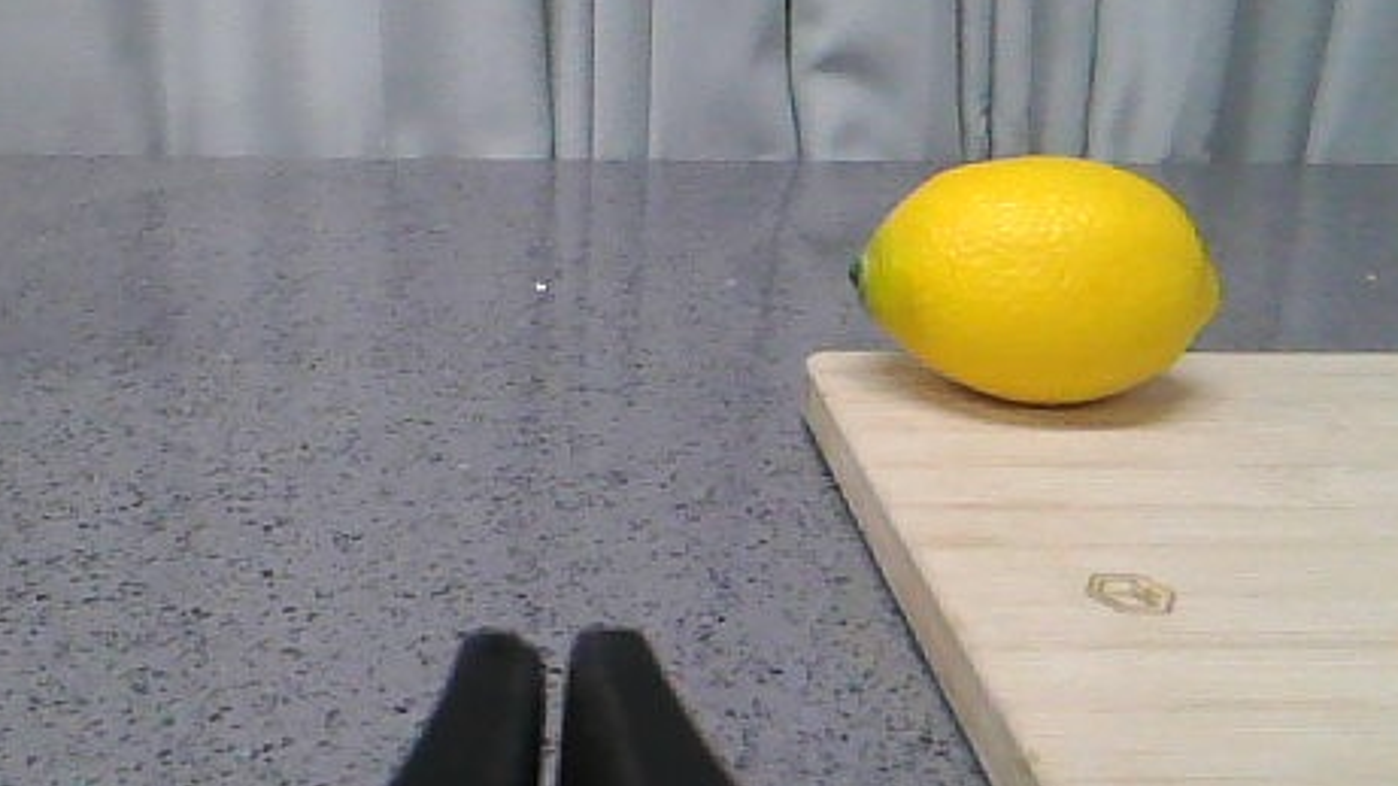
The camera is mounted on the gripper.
### How much distance separates the camera from the lemon?
36.6cm

### Estimate the actual length of the lemon.
9.1cm

### In the real world, how wide is the lemon?
6.4cm

